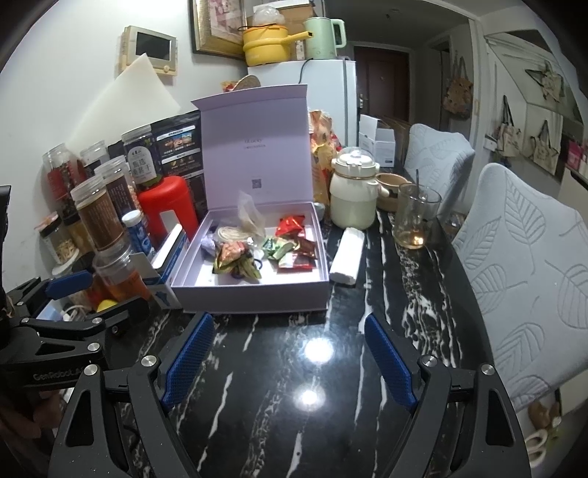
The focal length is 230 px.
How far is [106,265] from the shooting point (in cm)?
25.9

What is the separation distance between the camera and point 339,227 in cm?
47.4

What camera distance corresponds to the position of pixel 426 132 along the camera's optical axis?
659mm

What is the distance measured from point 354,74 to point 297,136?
2.376 feet

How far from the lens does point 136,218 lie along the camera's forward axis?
28.9 cm

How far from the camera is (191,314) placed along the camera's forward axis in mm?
319

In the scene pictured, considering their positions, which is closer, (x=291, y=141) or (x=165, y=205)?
(x=165, y=205)

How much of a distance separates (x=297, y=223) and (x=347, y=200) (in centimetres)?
10.5

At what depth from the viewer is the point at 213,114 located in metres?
0.392

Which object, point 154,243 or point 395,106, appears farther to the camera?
point 395,106

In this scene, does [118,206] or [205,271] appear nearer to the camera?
[118,206]

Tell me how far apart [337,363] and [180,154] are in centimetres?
47.1

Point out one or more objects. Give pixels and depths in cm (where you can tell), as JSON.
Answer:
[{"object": "white roll", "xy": [347, 256], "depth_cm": 36.9}, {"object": "open lilac gift box", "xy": [254, 294], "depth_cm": 29.2}, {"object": "clear bag", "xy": [250, 213]}, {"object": "glass", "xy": [415, 215]}, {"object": "cream pot", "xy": [353, 191], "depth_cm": 39.3}]

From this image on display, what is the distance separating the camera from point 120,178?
0.268 metres

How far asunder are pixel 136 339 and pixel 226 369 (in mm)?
165

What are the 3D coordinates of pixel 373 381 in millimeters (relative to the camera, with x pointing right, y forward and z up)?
(100, 223, -154)

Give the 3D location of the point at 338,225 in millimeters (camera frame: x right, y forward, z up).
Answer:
(102, 460, 52)

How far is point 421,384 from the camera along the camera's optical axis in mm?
65
